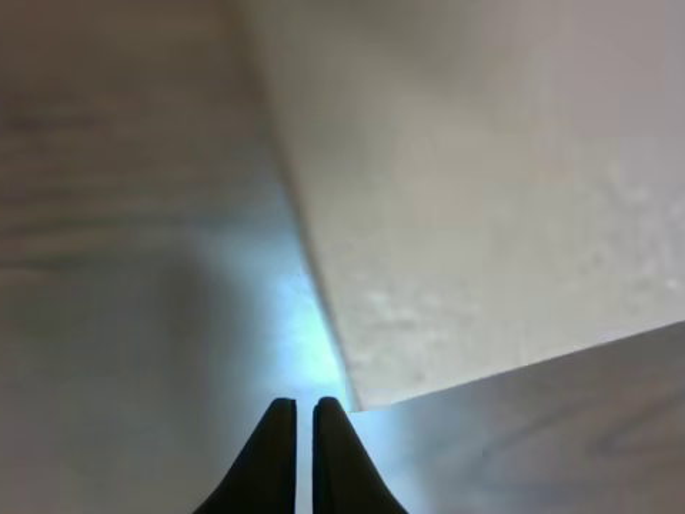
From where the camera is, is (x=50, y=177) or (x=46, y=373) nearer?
(x=50, y=177)

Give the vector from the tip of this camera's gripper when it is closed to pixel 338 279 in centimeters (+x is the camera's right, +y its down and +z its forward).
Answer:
(0.8, -2.7, 4.2)

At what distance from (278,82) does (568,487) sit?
0.354 meters

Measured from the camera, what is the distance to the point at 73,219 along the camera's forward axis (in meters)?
0.220

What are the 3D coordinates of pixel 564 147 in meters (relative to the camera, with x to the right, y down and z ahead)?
(0.062, -0.031, 0.136)

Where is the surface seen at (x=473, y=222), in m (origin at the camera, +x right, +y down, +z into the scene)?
(0.038, -0.010, 0.139)

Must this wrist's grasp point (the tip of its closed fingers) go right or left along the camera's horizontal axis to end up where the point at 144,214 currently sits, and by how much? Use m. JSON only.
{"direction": "left", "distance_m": 0.091}

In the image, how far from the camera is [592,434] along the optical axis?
1.118ft

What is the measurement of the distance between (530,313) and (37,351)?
0.820 feet

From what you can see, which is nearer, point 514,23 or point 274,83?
point 514,23

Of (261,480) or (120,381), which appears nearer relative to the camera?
(261,480)

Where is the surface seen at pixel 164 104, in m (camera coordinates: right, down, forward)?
(-0.083, -0.071, 0.209)

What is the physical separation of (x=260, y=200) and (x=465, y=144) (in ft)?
0.422

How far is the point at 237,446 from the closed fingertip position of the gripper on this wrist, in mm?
225

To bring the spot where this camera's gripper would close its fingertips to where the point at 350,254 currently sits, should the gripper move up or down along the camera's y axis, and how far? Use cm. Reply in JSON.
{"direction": "up", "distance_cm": 3.5}

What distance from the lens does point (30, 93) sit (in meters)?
0.196

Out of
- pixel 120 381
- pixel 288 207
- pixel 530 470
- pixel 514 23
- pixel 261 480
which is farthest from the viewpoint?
pixel 530 470

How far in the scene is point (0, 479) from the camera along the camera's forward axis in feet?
0.893

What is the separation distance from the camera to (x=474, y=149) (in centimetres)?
13.1

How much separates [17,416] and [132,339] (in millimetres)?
89

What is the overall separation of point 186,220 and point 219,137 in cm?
4.6

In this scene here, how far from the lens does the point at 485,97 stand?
127mm

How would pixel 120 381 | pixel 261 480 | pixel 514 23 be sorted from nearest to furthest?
pixel 261 480 < pixel 514 23 < pixel 120 381

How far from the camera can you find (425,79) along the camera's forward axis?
122 mm

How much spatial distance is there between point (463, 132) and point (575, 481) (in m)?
0.336

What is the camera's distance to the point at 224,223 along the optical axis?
0.772 ft

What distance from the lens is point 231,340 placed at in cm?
26.2
